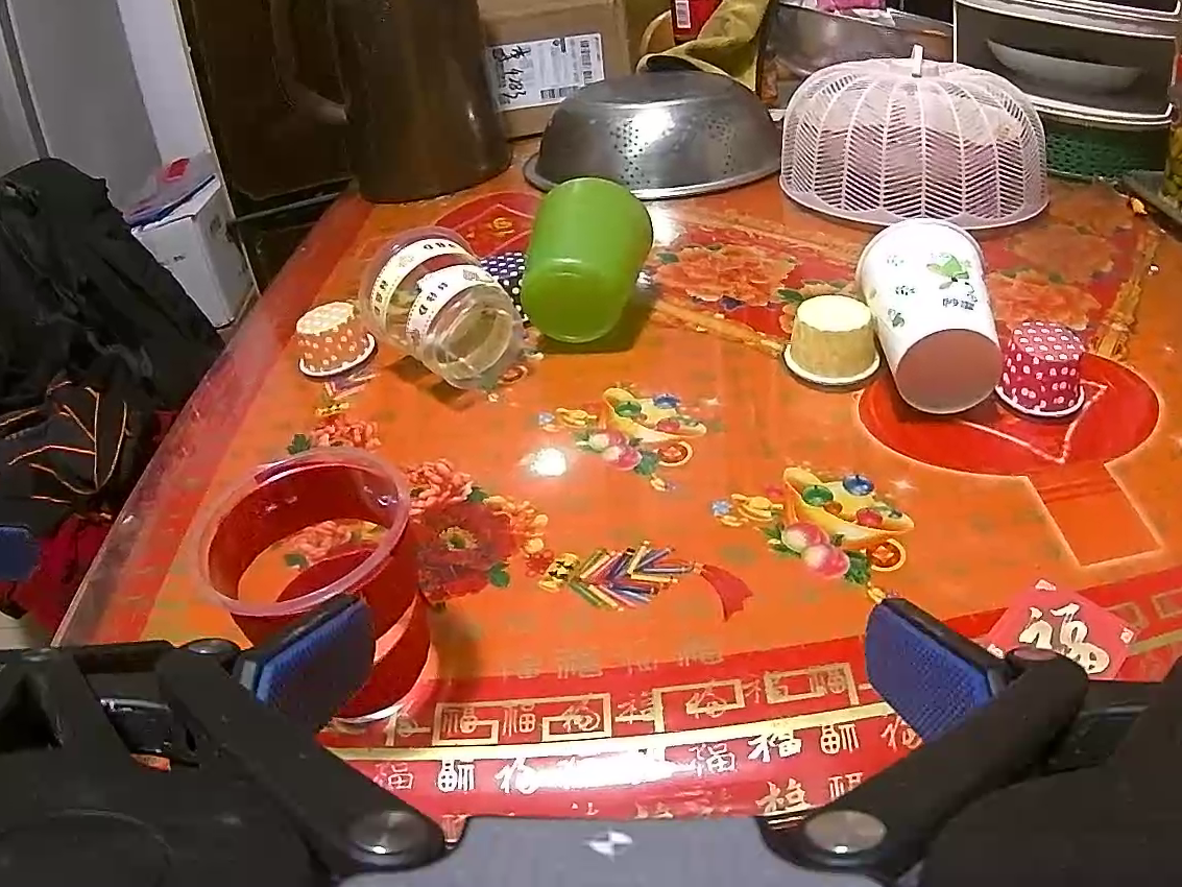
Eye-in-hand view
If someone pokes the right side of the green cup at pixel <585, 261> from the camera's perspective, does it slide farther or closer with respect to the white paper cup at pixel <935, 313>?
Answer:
Farther.
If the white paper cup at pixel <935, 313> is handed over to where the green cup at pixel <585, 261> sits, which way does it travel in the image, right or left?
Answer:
Left.
